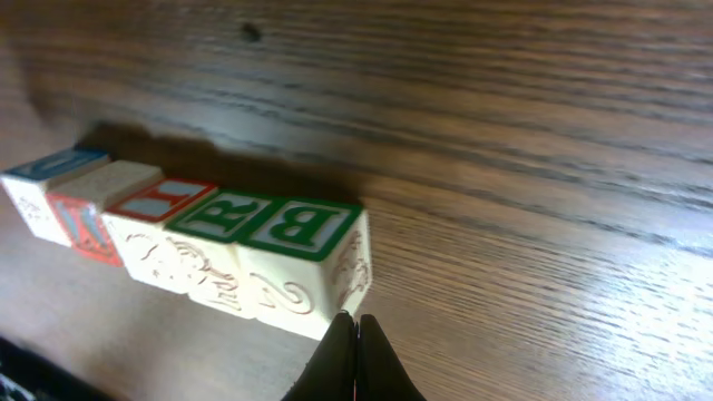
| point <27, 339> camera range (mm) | 395 |
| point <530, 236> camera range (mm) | 96 |
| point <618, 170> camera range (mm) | 80 |
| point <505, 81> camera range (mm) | 81 |
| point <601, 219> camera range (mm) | 86 |
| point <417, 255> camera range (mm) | 115 |
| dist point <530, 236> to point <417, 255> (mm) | 34 |
